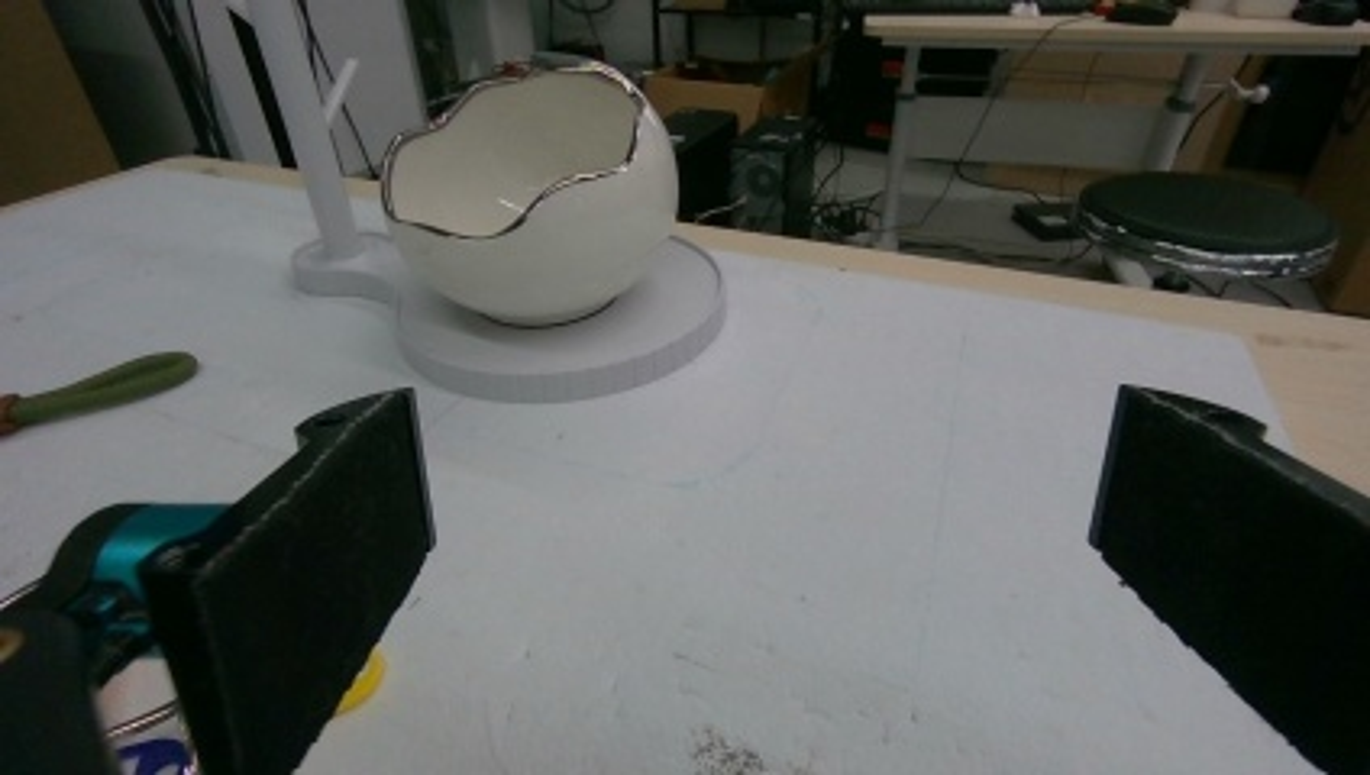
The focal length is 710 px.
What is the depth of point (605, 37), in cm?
285.0
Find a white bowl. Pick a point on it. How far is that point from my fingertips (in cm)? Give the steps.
Where the fingertips would meet: at (740, 427), depth ≈ 11.2 cm
White bowl: at (557, 130), depth ≈ 35.4 cm
Forward = object depth - fingertip depth = 35.4 - 11.2 = 24.2 cm
Right of the fingertips ≈ -7.3 cm
Down from the fingertips ≈ -13.6 cm
Straight-line distance = sqrt(forward^2 + right^2 + down^2) = sqrt(24.2^2 + (-7.3)^2 + (-13.6)^2) = 28.7 cm
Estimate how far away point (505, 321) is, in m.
0.322
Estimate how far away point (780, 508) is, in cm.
24.8
